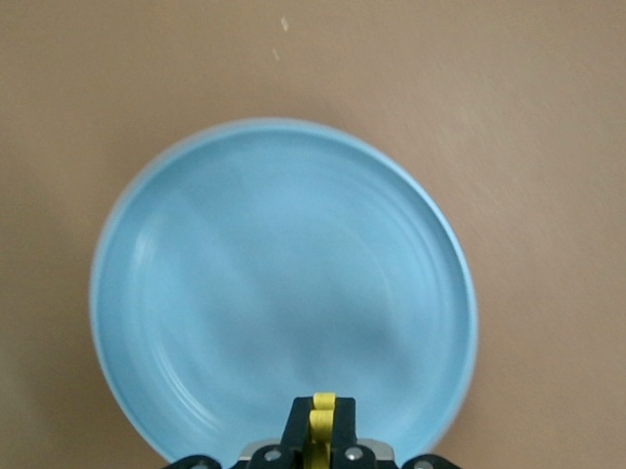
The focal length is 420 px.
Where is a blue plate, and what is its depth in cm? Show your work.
Location: (275, 265)
Edge pixels: (91, 298), (472, 284)
Span in pixels = √((472 - 91)² + (298 - 284)²) = 381 px
True span ≈ 19.4 cm
Distance from the camera = focal length × true span / span in pixels = 420 × 19.4 / 381 = 21.4 cm
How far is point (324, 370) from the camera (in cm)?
23.1
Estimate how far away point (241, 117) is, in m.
0.222
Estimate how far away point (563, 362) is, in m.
0.221
